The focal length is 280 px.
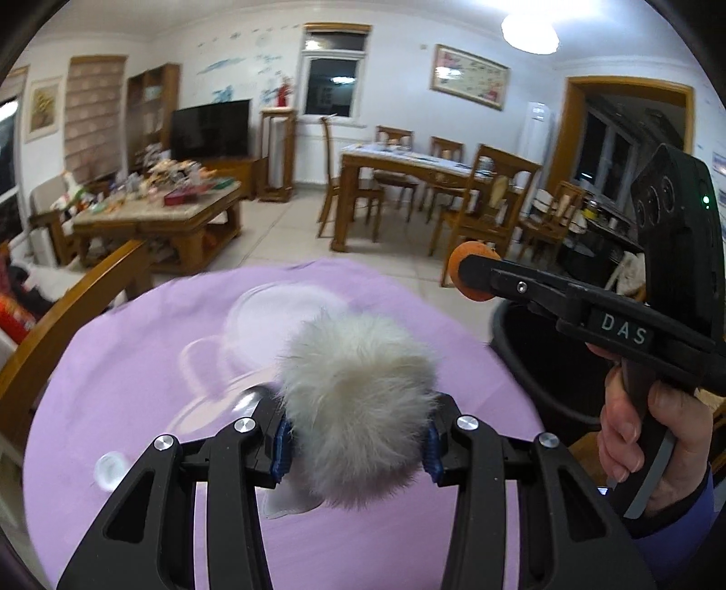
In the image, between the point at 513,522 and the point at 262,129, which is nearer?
the point at 513,522

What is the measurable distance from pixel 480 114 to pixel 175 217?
348.5 centimetres

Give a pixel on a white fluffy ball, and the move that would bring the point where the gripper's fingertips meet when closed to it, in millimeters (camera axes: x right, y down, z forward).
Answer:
(358,408), offset (1, -4, -50)

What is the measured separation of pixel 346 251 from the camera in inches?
85.55

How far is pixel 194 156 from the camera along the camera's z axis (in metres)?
2.700

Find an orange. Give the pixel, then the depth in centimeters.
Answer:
[457, 262], 13.2 centimeters

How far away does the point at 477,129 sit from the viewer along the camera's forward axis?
2.791m

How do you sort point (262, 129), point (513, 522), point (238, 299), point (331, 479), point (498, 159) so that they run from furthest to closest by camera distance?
point (262, 129), point (498, 159), point (238, 299), point (513, 522), point (331, 479)

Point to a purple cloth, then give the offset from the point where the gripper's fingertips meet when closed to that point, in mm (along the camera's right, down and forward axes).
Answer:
(136, 362), offset (-241, 29, 102)

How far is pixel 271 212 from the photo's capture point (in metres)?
2.711

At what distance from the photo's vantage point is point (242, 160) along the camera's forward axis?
2.703 meters

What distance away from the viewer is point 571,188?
78.84 inches

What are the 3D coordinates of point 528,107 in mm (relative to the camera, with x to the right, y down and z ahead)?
(2165, -2491, 2368)

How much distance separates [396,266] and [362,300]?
1.749 m

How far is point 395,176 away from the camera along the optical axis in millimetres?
2818

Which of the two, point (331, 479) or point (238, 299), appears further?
point (238, 299)

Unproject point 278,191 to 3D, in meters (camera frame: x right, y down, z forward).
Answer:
(-0.931, -1.346, 3.048)

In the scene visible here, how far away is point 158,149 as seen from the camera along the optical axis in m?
2.601

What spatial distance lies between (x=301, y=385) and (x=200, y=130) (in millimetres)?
3747

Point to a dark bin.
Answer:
(522, 362)

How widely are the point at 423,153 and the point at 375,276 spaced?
3296mm
